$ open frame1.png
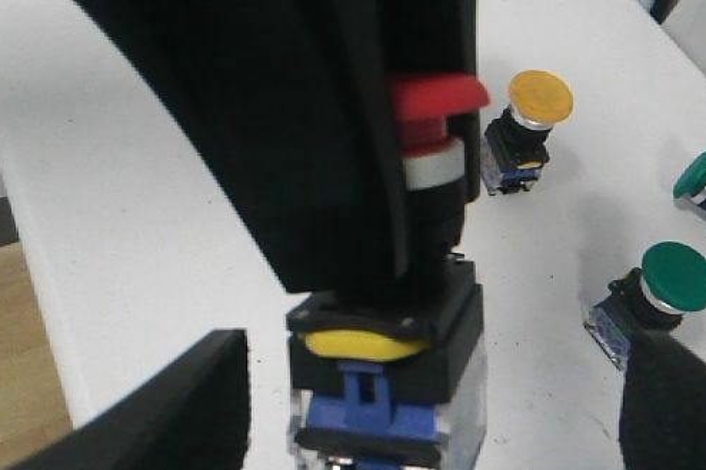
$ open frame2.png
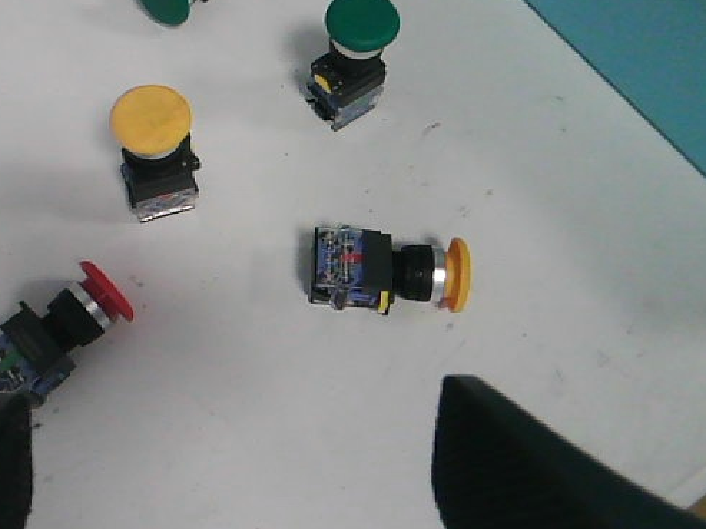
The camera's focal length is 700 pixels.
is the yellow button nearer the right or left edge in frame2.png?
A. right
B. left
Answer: B. left
